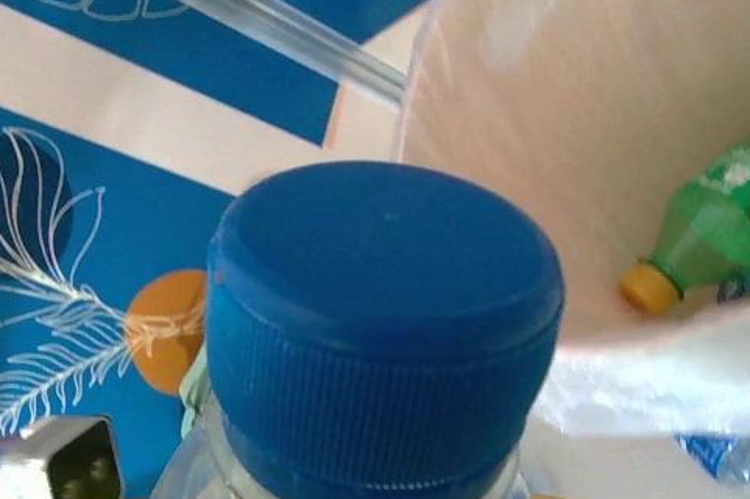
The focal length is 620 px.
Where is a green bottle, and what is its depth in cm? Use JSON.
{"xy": [739, 217], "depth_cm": 31.6}
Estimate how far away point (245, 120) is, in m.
0.80
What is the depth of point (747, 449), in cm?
35.2
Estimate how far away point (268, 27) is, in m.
0.79
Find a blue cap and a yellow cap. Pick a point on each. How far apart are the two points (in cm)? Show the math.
Blue cap: pixel (385, 298), depth ≈ 6.1 cm
Yellow cap: pixel (649, 290), depth ≈ 34.3 cm
Difference in the image plane ≈ 17.5 cm
Depth difference = 34.3 - 6.1 = 28.2 cm
Distance = √(difference in the image plane² + depth difference²) = √(17.5² + 28.2²) = 33.2 cm
